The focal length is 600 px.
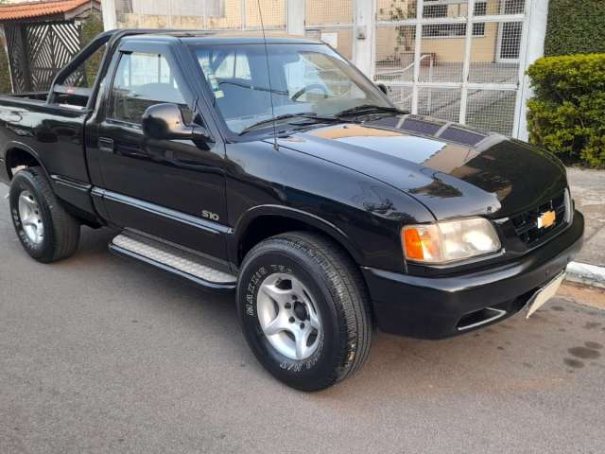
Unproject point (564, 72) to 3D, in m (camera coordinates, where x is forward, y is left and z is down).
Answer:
(7.03, -3.10, -1.83)

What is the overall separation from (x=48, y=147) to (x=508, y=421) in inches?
154

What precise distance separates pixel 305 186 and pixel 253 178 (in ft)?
1.22

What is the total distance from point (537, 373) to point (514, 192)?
1105 millimetres

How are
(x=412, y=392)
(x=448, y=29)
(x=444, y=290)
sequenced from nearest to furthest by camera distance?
(x=444, y=290) < (x=412, y=392) < (x=448, y=29)

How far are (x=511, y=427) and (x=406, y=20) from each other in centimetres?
716

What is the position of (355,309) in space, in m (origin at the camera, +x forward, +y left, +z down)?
(2.88, -0.26, 0.40)

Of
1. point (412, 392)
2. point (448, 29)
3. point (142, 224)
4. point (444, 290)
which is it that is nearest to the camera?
point (444, 290)

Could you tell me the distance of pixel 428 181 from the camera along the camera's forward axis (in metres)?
2.91

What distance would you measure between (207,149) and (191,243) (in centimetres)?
65

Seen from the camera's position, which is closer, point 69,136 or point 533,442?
point 533,442

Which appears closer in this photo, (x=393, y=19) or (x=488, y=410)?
(x=488, y=410)

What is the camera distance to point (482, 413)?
3006 millimetres

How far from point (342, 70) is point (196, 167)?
5.10 feet

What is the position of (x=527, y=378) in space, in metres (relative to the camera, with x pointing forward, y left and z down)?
(3.32, -1.25, 0.85)

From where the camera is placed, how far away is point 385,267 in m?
2.79

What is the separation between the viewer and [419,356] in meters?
3.58

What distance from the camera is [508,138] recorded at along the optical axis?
3.84 m

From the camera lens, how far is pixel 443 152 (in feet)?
10.8

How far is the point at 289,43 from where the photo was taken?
13.9 ft

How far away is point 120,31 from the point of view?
4418 mm

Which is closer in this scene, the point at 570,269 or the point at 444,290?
the point at 444,290

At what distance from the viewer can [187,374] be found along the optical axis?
343 cm
